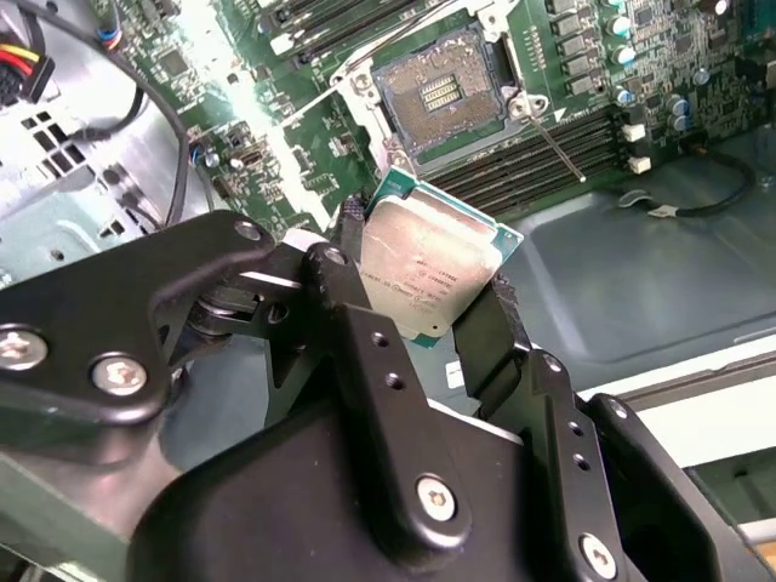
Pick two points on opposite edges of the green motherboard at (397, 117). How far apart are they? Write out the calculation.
Real size ≈ 32.1 cm
Opposite edges: (181, 117), (764, 117)
Apparent size = 764 − 181 = 583 px
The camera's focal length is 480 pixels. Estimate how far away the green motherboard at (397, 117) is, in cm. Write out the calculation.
Distance from the camera = focal length × real size / apparent size = 480 × 32.1 / 583 = 26.4 cm
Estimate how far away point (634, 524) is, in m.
0.098
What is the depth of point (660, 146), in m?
0.273
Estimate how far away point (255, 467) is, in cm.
6.3
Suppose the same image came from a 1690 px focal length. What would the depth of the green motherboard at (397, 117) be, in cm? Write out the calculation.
Distance from the camera = focal length × real size / apparent size = 1690 × 32.1 / 583 = 93.1 cm
